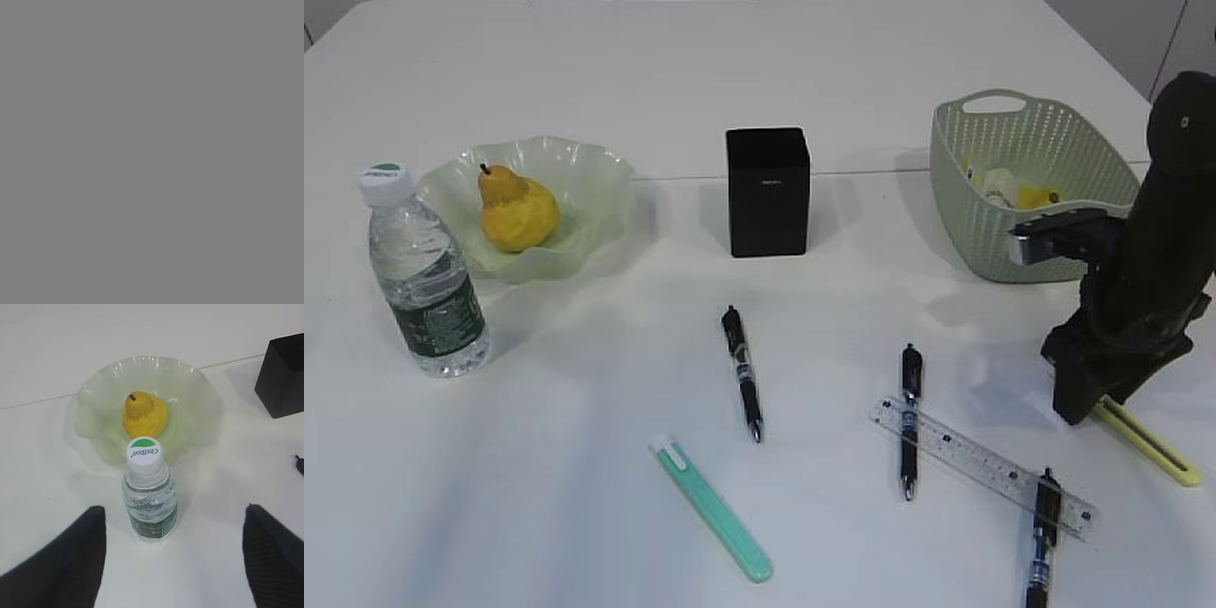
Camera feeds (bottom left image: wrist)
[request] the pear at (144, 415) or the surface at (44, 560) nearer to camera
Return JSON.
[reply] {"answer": "surface at (44, 560)"}
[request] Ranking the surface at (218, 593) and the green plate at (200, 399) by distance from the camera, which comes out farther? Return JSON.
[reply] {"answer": "green plate at (200, 399)"}
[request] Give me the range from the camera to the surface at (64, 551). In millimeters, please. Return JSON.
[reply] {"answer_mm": 86}
